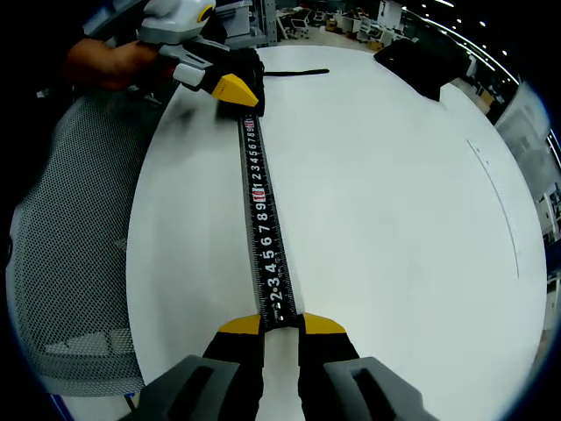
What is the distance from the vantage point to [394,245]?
0.142 m

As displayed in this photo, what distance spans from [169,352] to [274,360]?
0.096 m

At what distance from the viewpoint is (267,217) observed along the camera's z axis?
0.137 m

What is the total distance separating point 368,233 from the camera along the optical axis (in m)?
0.146

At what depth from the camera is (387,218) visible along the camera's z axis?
0.150m

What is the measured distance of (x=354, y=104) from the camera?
0.212m

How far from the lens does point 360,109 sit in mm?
207

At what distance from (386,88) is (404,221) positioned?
274 millimetres

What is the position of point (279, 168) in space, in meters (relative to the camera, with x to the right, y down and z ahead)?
(-0.004, -0.051, 0.172)

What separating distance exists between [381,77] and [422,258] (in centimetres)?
36.0

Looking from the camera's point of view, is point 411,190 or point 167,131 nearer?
point 411,190

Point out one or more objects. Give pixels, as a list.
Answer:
- mesh chair [74, 228]

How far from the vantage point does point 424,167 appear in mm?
171

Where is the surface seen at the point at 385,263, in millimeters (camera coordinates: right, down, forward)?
(86, 35, 137)

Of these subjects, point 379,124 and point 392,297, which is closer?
point 392,297

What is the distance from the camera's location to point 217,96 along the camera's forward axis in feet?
0.518

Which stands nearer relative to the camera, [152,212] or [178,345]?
[178,345]

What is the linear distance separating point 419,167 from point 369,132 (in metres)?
0.075
